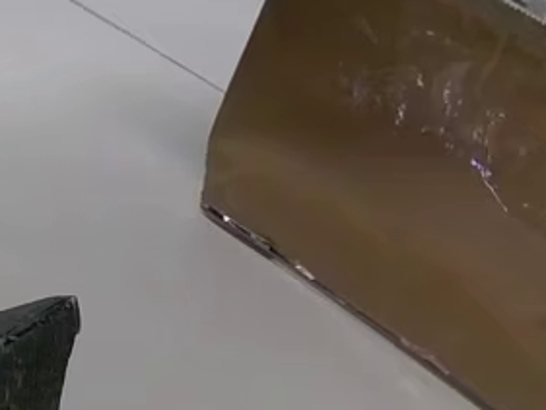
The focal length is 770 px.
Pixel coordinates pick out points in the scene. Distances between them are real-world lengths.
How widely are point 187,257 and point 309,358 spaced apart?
0.234ft

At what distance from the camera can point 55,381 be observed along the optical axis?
95 mm

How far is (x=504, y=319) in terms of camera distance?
24.7cm

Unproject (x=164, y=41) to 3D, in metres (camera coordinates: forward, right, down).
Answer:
(0.487, -0.069, -0.103)

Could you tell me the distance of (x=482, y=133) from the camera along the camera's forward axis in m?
0.254

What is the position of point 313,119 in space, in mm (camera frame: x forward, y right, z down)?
(291, 15, -32)

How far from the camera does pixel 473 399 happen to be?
0.877 ft

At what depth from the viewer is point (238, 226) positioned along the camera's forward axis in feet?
1.079

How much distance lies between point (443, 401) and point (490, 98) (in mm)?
104

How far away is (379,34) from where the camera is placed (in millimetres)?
275

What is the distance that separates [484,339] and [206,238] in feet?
0.417

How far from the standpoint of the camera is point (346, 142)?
28.4cm

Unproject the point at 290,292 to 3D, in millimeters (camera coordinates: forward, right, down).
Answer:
(304, 7, 35)

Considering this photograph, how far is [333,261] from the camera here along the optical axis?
0.292 metres

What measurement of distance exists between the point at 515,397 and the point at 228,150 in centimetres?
14.6

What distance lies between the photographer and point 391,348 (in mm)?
284
